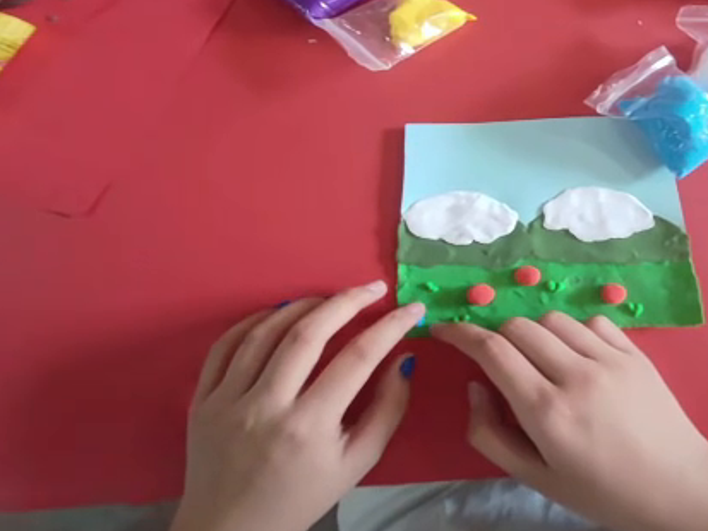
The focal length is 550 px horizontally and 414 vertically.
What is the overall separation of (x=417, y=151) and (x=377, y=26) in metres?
0.100

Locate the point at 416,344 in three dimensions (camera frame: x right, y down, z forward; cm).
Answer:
(3.1, 4.8, 28.8)

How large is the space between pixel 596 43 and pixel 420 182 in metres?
0.148

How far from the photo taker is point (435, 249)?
0.301 m

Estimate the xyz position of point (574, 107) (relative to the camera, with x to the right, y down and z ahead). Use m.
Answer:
(0.115, -0.109, 0.271)

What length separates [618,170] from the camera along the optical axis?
10.64 inches

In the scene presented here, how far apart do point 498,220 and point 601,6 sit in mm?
182

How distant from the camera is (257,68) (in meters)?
0.335

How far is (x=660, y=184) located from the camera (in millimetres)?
263

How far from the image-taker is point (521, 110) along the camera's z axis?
0.920 feet

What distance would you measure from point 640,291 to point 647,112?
4.81 inches

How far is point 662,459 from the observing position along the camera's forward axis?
23.3 centimetres

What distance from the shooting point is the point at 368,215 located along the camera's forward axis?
12.33 inches

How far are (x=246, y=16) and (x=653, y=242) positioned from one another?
300 mm

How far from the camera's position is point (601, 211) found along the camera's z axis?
0.900 ft

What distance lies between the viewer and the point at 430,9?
0.939ft

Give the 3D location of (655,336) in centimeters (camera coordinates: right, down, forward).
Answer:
(14.4, 4.9, 26.5)
